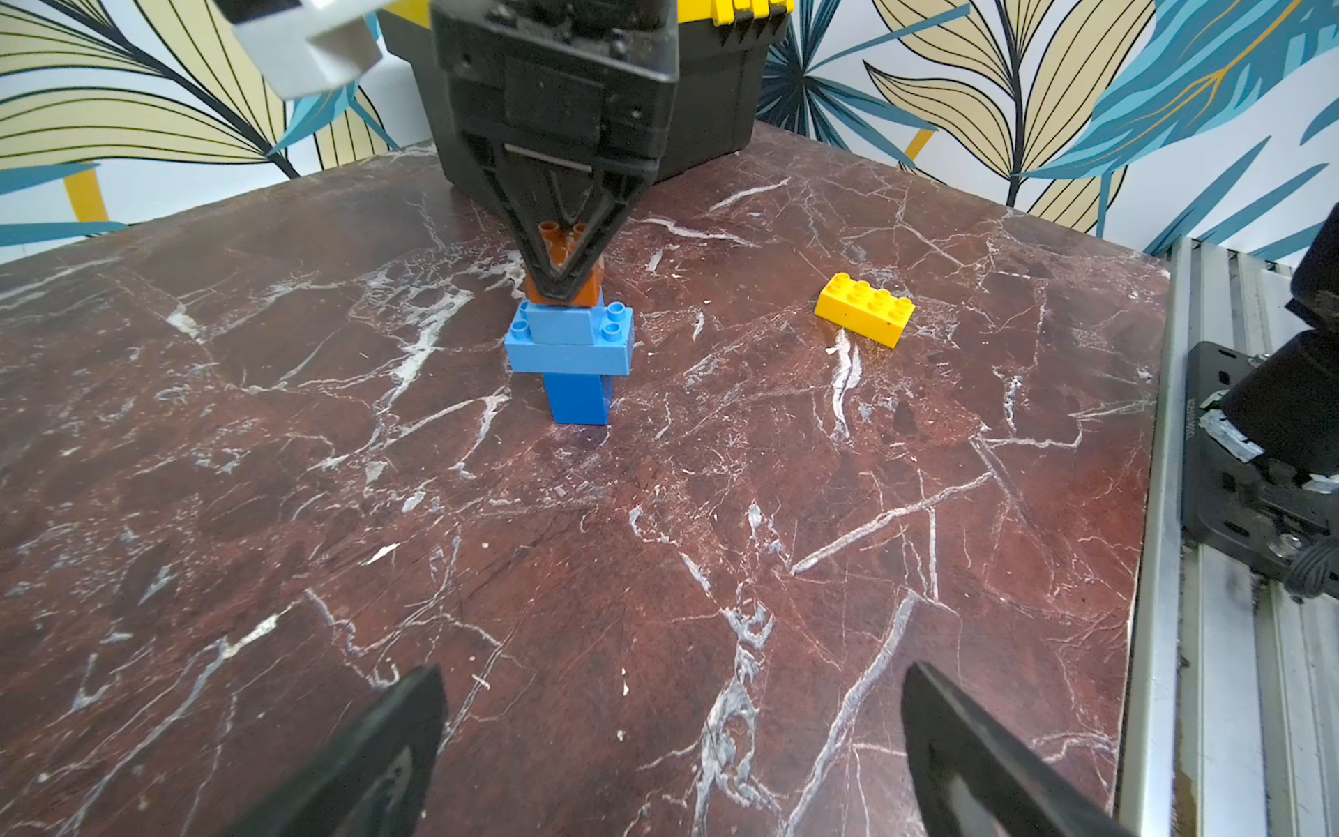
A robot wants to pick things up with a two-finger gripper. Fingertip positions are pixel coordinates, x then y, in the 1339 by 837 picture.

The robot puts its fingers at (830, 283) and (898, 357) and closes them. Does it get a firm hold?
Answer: Yes

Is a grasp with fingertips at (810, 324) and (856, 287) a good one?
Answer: Yes

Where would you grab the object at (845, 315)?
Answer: [[807, 312], [913, 324]]

